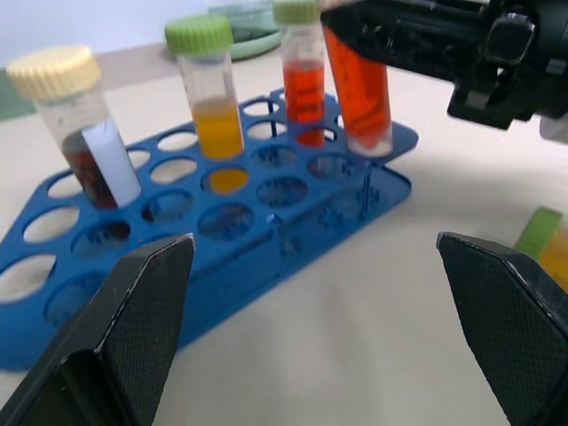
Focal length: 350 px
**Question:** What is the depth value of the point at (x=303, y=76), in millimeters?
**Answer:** 234 mm

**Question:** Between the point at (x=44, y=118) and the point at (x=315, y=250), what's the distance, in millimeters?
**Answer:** 152 mm

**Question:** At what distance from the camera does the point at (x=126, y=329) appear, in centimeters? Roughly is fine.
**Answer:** 6 cm

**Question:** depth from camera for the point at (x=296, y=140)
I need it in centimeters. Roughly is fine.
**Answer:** 24 cm

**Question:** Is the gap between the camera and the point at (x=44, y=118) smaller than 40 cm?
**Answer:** Yes

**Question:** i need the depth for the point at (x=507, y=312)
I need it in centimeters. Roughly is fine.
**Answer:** 7 cm

